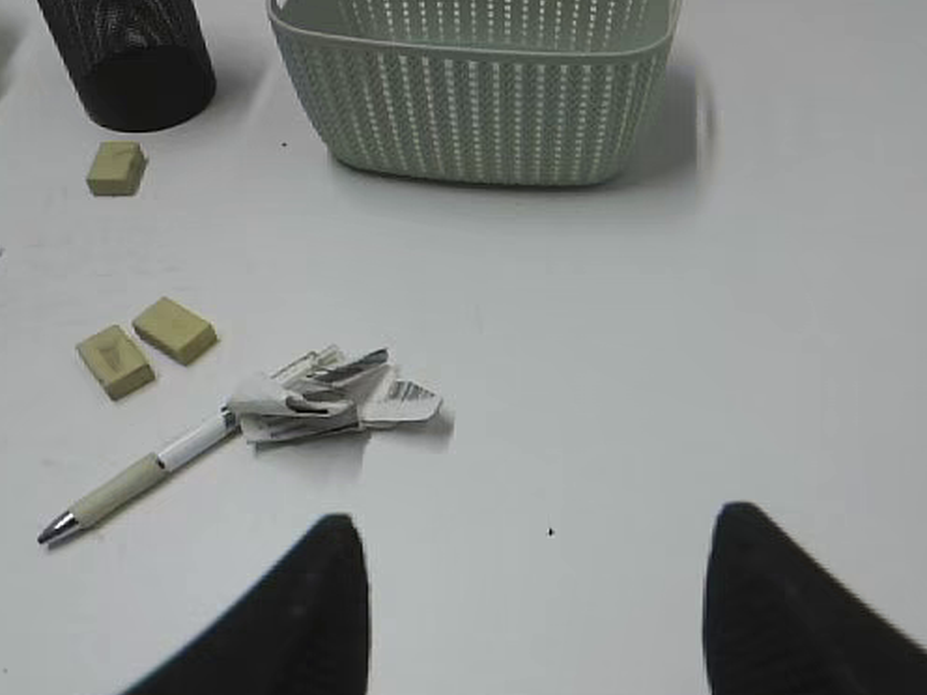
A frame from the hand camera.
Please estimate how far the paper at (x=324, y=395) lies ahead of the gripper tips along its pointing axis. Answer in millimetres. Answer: 270 millimetres or so.
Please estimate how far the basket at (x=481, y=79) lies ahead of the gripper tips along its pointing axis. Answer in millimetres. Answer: 368 millimetres or so.
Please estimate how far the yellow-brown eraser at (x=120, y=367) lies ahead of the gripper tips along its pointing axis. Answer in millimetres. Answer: 289 millimetres or so.
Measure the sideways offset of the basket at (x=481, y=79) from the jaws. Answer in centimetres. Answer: 2.2 centimetres to the left, roughly.
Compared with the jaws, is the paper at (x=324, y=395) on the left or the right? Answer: Pretty sure it's left.
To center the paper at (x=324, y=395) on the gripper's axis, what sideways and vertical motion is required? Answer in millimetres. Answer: Aligning the claw with the paper at (x=324, y=395) in the gripper's frame takes 91 millimetres to the left and 96 millimetres down.
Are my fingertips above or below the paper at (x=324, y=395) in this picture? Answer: The fingertips appear below the paper at (x=324, y=395) in the picture.
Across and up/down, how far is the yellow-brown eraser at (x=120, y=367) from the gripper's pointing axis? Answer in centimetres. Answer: The gripper should go 18.5 centimetres to the left and 9.0 centimetres down.
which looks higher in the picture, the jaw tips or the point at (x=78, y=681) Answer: In the picture, the jaw tips appear higher than the point at (x=78, y=681).
